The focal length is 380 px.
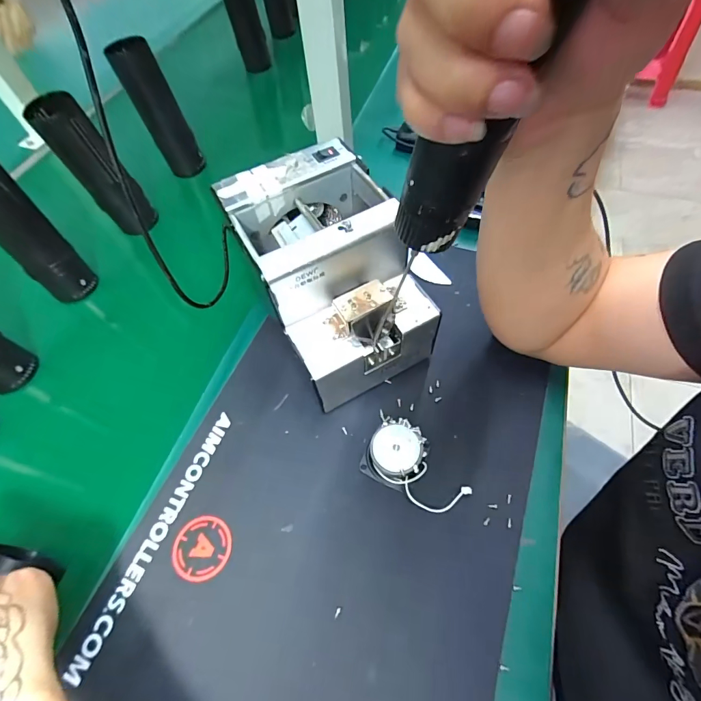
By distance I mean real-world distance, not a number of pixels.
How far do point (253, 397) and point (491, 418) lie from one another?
9.14 inches

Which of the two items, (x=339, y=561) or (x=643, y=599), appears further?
(x=339, y=561)

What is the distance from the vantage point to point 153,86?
52.7 cm

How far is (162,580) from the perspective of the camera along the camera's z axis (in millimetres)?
309

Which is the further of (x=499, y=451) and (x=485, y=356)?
(x=485, y=356)

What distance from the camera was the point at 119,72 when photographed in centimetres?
49.9

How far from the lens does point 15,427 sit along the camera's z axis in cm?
43.6

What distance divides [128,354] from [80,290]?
0.322 ft

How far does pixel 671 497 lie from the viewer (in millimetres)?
225

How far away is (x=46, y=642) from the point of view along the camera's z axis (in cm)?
21.9

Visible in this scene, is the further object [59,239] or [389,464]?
[59,239]

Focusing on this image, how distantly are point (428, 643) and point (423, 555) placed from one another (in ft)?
0.190

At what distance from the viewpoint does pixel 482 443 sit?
343 mm

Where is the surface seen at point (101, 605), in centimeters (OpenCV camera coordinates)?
(-20.0, 20.5, 30.5)

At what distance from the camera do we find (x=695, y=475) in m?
0.213

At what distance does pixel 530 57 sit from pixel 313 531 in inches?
12.96

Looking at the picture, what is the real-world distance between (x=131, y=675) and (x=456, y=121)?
0.396 m

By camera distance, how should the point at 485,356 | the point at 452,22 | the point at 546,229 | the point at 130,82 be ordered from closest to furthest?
the point at 452,22
the point at 546,229
the point at 485,356
the point at 130,82

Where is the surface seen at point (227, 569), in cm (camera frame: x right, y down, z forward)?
(-10.0, 17.8, 30.9)

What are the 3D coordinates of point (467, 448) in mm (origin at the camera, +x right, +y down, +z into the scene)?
(106, 88, 343)

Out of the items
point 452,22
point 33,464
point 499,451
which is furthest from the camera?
point 33,464

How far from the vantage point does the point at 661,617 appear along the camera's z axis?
0.215m

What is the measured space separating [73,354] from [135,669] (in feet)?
1.201
